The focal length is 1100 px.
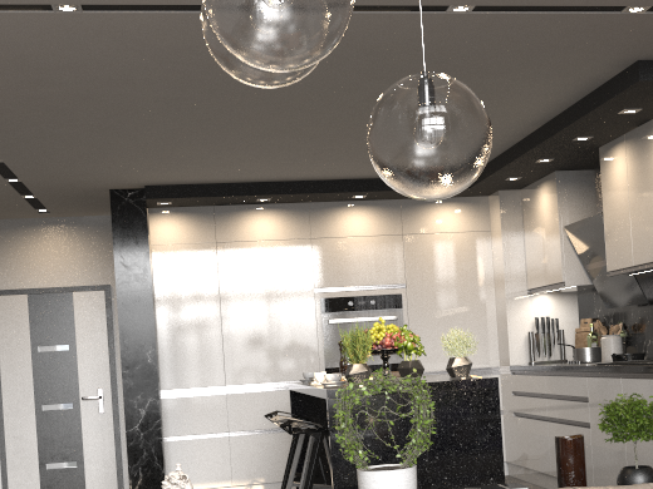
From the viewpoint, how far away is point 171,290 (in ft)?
28.3

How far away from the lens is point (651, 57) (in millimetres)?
5237

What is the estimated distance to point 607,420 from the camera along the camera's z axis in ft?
13.3

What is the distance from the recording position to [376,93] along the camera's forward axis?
5724 millimetres

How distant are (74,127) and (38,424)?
4.02m

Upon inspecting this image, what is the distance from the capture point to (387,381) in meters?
3.86

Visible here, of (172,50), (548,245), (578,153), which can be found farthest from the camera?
(548,245)

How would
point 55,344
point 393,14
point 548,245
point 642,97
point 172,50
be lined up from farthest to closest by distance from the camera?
point 55,344 → point 548,245 → point 642,97 → point 172,50 → point 393,14

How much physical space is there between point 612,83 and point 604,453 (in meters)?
2.34

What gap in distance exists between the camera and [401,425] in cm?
555

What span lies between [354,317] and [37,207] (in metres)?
2.68

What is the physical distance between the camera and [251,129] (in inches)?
255

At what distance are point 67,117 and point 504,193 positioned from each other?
3.90m

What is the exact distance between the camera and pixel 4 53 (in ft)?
15.6

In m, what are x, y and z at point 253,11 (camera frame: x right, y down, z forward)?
(-0.11, -0.34, 1.70)

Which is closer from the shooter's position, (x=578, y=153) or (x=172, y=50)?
(x=172, y=50)

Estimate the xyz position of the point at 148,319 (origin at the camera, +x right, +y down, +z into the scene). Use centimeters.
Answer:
(-130, 56, 825)

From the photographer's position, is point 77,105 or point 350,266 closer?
point 77,105

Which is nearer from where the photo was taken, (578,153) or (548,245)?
(578,153)

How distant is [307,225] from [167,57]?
399 centimetres

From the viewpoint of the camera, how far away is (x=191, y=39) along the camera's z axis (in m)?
4.65

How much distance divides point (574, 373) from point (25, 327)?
4.78 meters

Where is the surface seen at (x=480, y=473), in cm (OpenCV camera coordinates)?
(79, 119, 557)
